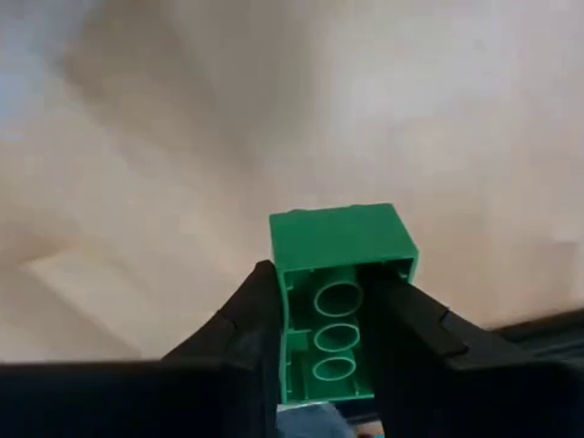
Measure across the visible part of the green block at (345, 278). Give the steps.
Actual size ≈ 5.4 cm
Edges: (341, 209), (354, 398)
Apparent size = √((354 - 341)² + (398 - 209)²) = 189 px
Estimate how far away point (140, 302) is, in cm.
24.1
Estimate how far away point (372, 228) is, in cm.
9.8
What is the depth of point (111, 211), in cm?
19.1
